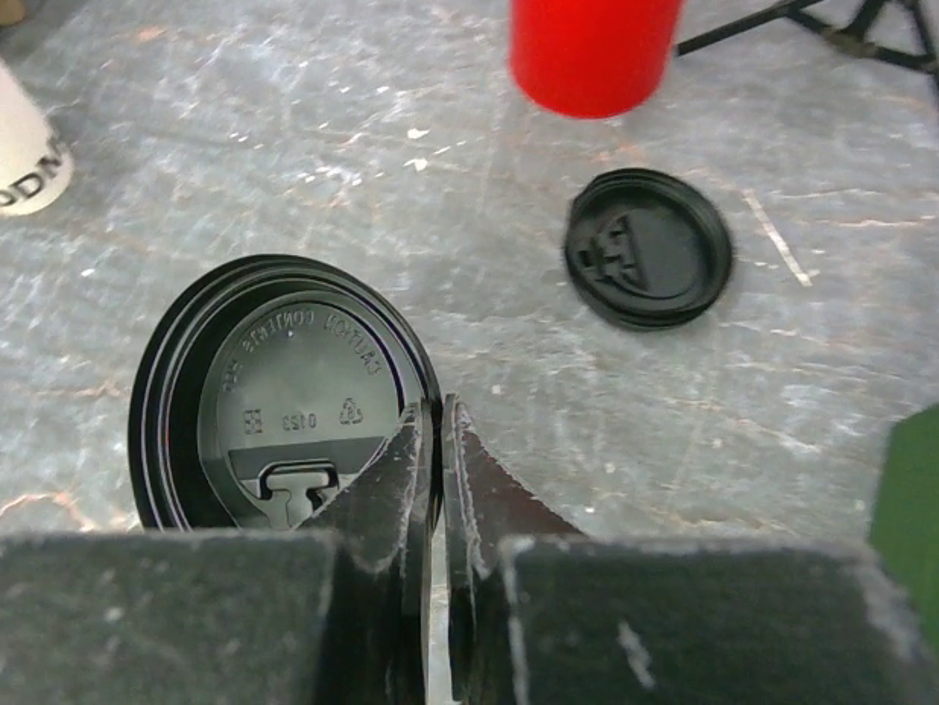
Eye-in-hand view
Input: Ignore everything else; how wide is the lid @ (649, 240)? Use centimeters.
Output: 9.0 cm.
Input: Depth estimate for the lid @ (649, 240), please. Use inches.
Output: 14.5 in.
